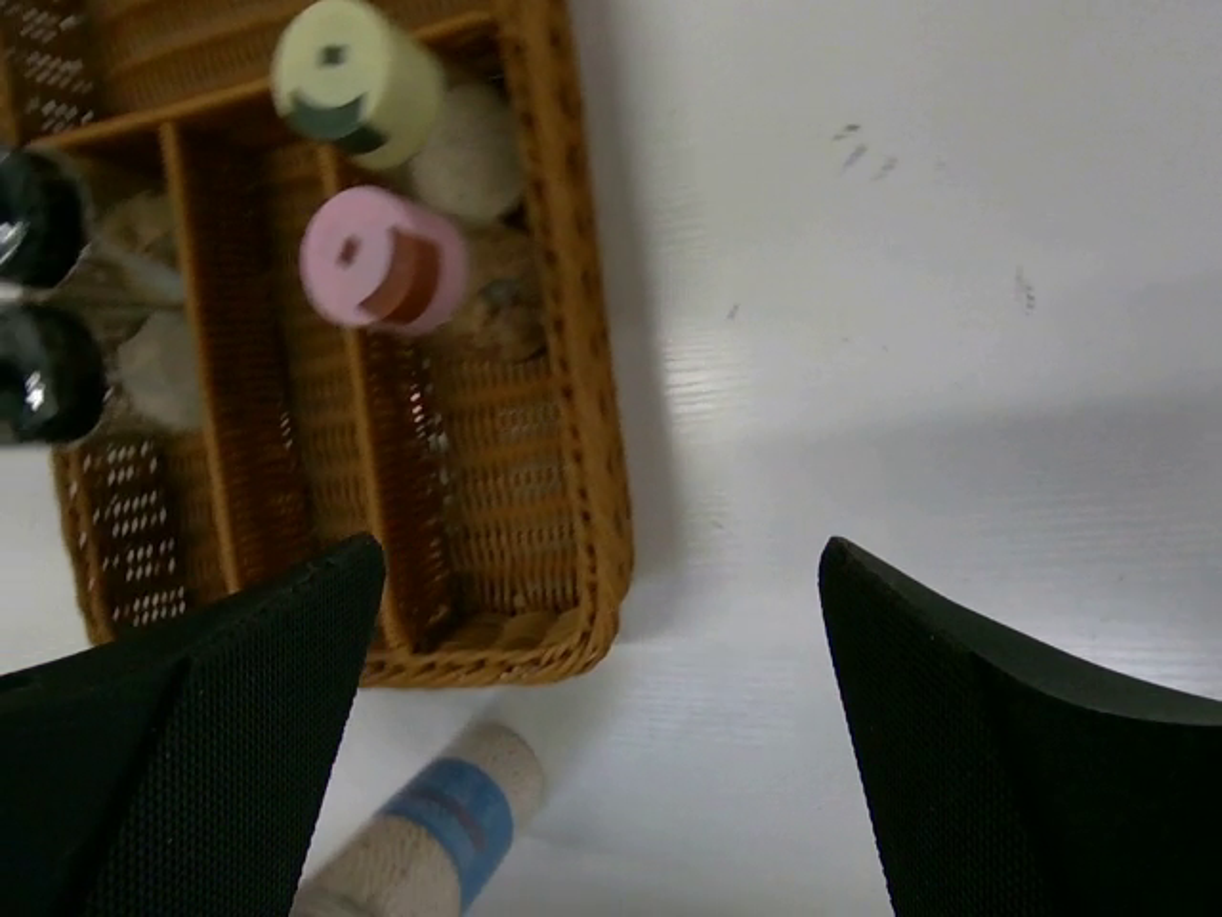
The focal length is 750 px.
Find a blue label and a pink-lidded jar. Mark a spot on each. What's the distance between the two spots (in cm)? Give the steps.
Blue label: pixel (451, 797), depth ≈ 32.8 cm
Pink-lidded jar: pixel (384, 266), depth ≈ 24.9 cm
Offset in the image plane ≈ 21.4 cm
Depth offset = 32.8 - 24.9 = 7.9 cm
Distance = √(offset in the image plane² + depth offset²) = √(21.4² + 7.9²) = 22.8 cm
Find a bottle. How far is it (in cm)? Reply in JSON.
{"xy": [86, 228], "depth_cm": 31.6}
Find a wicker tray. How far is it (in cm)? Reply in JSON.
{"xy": [482, 469], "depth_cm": 36.6}
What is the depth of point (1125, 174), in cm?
28.5
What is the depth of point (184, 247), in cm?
34.3
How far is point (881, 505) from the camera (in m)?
0.324
